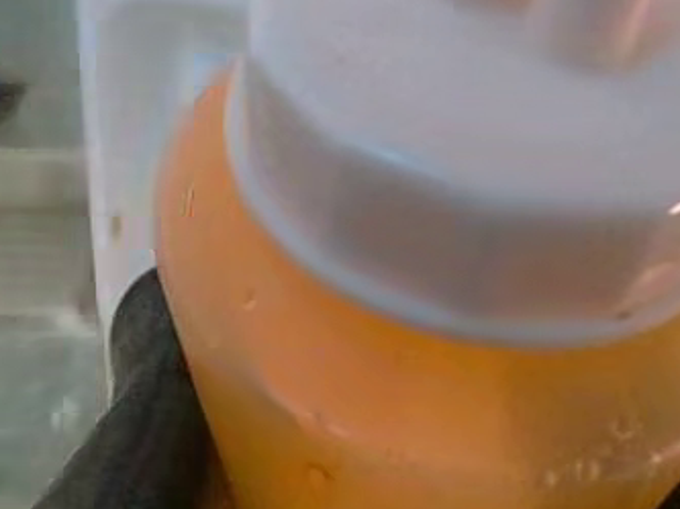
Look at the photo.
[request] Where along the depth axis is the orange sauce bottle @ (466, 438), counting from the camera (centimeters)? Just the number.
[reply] 5.6
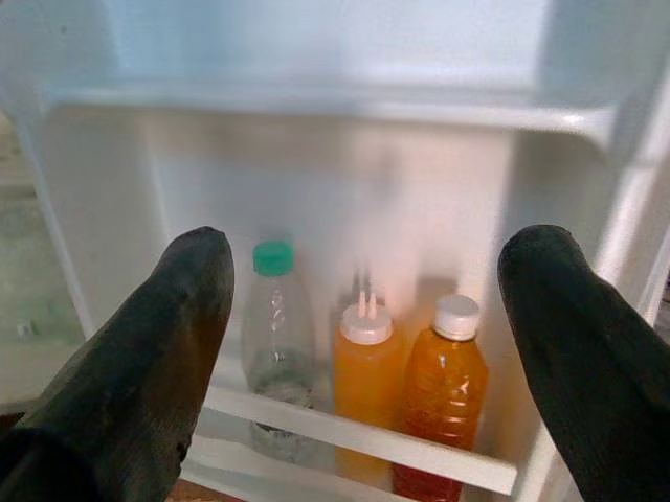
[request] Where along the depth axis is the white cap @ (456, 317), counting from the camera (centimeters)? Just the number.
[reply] 24.6
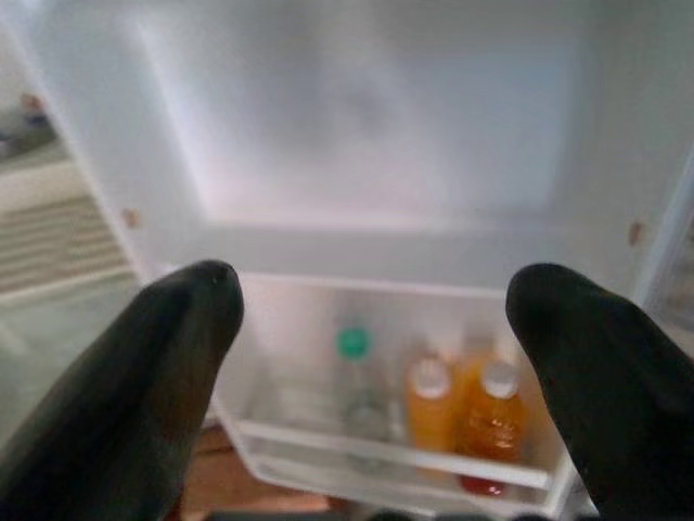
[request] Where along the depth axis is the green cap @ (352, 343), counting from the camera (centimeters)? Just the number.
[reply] 44.7
